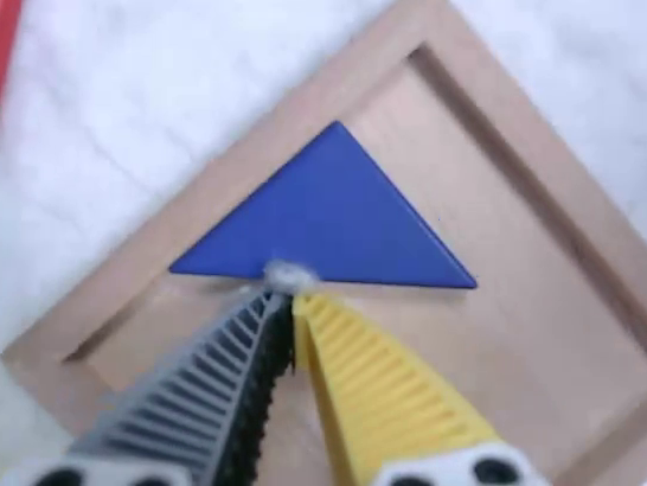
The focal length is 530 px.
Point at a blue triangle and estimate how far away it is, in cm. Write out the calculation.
Location: (326, 213)
Edge pixels: (322, 279), (330, 125)
Apparent size = √((330 − 322)² + (279 − 125)²) = 154 px
Physical size ≈ 3.3 cm
Depth = focal length × physical size / apparent size = 530 × 3.3 / 154 = 11.4 cm
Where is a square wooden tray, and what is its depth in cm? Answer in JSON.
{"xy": [501, 76], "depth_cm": 11.6}
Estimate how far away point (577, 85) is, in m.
0.124
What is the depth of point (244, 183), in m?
0.114
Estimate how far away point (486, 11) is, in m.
0.121
